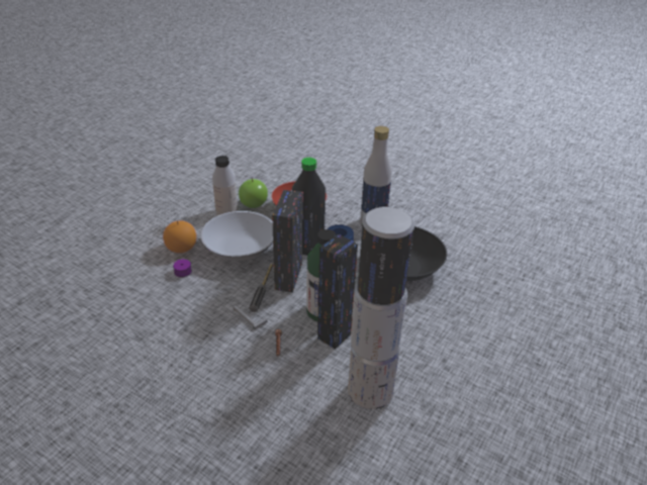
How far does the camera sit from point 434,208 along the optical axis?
1399 millimetres

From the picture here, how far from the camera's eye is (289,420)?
0.926 metres

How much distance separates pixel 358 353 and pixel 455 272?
41.1cm

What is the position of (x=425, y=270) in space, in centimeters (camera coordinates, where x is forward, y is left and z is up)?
(121.3, -20.4, -5.6)

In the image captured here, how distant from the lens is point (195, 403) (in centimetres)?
94.7

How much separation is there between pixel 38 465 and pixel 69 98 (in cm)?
128.6

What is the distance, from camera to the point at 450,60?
2.151 meters

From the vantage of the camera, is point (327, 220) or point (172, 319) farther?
point (327, 220)

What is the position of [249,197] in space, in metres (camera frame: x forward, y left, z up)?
(1.342, 0.166, 0.100)

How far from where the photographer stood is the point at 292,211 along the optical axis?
3.490 ft

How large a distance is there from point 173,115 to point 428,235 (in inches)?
35.38

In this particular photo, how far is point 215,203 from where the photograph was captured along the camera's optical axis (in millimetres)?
1331

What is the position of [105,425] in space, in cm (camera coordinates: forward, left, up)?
(91.0, 33.1, -27.9)

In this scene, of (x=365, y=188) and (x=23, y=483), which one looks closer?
(x=23, y=483)

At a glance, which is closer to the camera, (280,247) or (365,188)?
(280,247)

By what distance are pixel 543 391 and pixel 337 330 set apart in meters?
0.350

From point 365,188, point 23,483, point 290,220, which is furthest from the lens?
point 365,188

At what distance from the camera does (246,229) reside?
51.04 inches

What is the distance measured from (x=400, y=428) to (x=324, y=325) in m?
0.215

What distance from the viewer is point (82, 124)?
5.548 feet

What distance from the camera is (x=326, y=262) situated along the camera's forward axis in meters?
0.945

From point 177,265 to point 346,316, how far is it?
37.2cm

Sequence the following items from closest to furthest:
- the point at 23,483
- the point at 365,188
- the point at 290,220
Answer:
1. the point at 23,483
2. the point at 290,220
3. the point at 365,188
